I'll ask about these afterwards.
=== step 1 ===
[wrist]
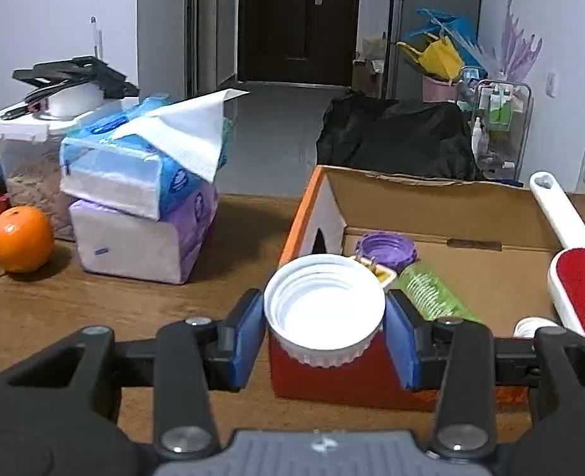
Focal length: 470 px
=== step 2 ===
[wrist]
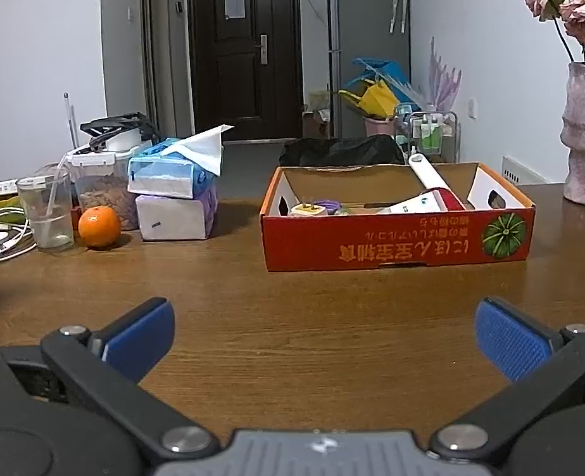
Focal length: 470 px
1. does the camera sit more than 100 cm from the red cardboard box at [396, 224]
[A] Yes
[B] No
[B]
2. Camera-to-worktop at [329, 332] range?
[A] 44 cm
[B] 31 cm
[A]
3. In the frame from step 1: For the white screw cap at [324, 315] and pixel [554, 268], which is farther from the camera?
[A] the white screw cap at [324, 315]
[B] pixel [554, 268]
[B]
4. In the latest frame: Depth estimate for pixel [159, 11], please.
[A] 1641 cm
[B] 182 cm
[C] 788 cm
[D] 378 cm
[D]
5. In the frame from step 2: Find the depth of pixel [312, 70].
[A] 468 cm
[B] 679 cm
[A]
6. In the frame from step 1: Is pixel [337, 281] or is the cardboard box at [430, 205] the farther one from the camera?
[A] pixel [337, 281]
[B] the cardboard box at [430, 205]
[B]
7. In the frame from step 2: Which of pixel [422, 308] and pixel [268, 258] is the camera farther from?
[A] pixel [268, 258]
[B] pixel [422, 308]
[A]
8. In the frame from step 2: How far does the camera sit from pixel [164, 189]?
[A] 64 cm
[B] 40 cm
[A]
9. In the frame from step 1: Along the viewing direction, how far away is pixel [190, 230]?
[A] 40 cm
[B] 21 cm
[A]
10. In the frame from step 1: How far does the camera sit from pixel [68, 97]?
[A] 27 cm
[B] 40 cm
[B]
